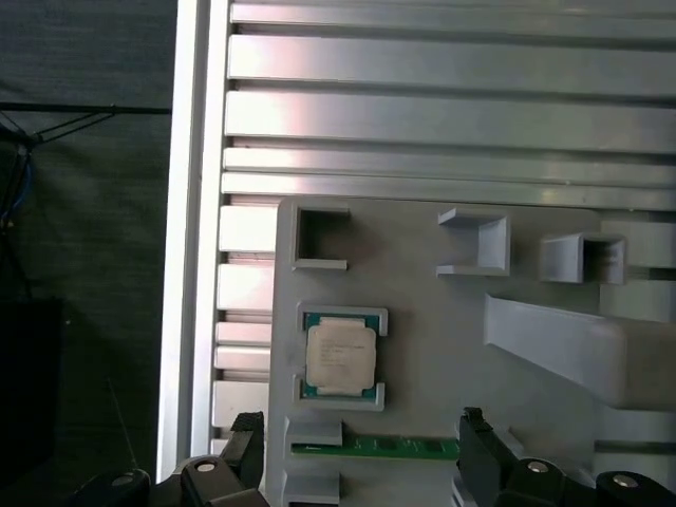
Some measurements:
Q1. Distance of the table at 423,138 from the lens?
A: 6.7 in
B: 11.3 in
C: 3.9 in
A1. B

Q2. From where this photo was taken, how far away is the grey fixture at 444,350?
A: 10.9 in
B: 21.8 in
C: 5.4 in
A2. A

Q3. Is the green memory stick at 370,447 in excess of 4.4 in from the lens?
A: Yes
B: No
A3. A

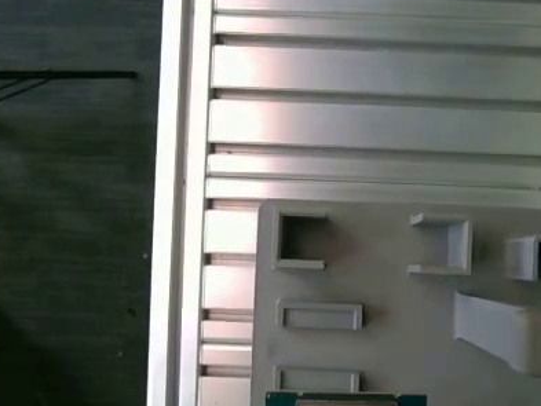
Q4. Distance of the spot at 112,302 from the lens?
A: 49.3 in
B: 25.6 in
A4. A

Q5. From where this photo was taken, how far away is the spot at 112,373?
A: 48.6 in
B: 72.6 in
A5. A

Q6. Is the spot at 14,387 in excess of 20 in from the lens?
A: No
B: Yes
A6. B

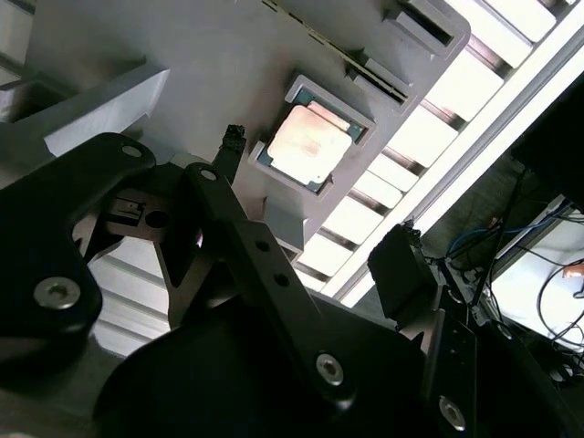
Q7. Distance of the cpu at 310,145 from the lens?
A: 8.9 in
B: 18.8 in
C: 4.2 in
A7. A

Q8. From where this photo was taken, how far away is the spot at 324,304?
A: 1.9 in
B: 3.5 in
A8. B

Q9. Is the spot at 578,306 in excess of 70 in from the lens?
A: No
B: Yes
A9. A

